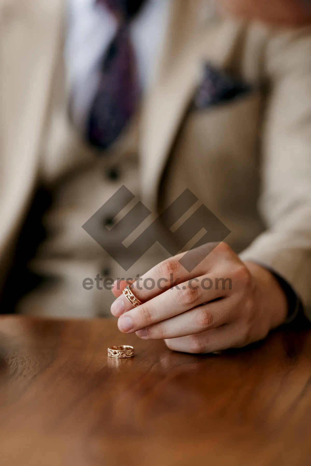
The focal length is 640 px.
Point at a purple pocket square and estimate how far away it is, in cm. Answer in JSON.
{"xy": [218, 87], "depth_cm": 108.2}
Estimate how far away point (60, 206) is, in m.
1.13
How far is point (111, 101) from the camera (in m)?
1.13
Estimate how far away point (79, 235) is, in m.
1.08
